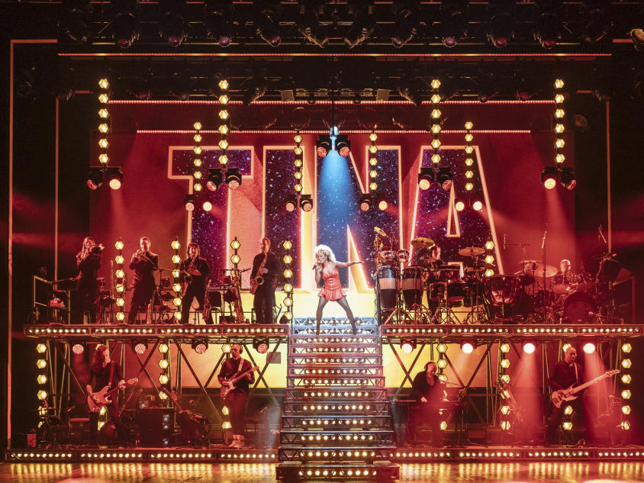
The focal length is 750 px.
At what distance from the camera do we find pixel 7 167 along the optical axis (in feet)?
41.7

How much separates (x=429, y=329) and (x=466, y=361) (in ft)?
8.68

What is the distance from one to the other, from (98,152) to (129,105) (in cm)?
113

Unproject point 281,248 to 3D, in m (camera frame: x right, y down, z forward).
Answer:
(-0.79, 0.13, 14.54)

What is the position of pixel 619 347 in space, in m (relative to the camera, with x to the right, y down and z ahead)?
(4.89, 1.74, 12.18)

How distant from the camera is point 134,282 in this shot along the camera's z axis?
41.9 ft

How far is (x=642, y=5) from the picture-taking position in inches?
465

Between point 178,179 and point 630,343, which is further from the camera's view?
point 178,179

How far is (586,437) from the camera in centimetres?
1156

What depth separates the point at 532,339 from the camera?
12.5 meters

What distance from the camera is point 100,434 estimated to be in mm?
11628

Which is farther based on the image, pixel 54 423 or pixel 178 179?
pixel 178 179

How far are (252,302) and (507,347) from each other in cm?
500

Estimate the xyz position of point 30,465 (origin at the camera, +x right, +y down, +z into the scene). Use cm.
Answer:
(-427, 328, 1104)

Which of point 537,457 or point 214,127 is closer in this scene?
point 537,457

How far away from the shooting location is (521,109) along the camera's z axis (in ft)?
48.3

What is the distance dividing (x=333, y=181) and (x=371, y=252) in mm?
1623

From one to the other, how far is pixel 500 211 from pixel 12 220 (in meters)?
8.90

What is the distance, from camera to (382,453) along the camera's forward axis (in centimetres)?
1017

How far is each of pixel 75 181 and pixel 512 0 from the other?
8.52 m

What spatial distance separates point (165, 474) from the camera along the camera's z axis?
9.91 m
